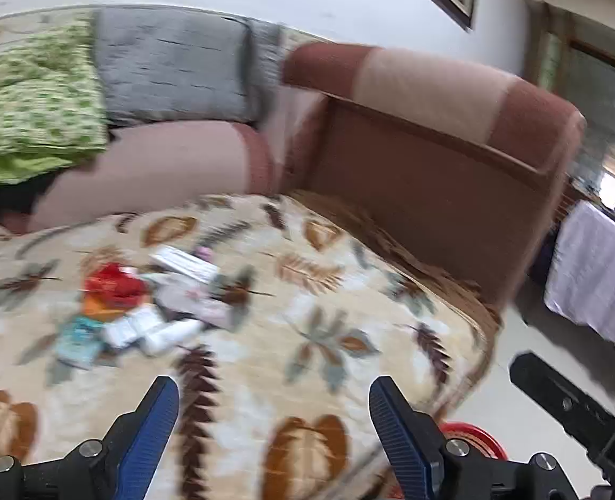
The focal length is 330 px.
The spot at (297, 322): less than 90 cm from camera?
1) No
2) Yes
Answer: 2
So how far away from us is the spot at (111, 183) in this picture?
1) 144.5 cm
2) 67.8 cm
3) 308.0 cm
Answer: 2
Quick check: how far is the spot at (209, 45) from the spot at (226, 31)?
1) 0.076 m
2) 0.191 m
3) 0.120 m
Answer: 1
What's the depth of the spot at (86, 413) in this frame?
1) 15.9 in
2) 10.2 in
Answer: 2
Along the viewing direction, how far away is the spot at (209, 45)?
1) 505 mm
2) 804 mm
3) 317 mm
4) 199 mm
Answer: 2
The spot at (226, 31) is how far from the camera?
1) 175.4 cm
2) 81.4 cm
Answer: 2
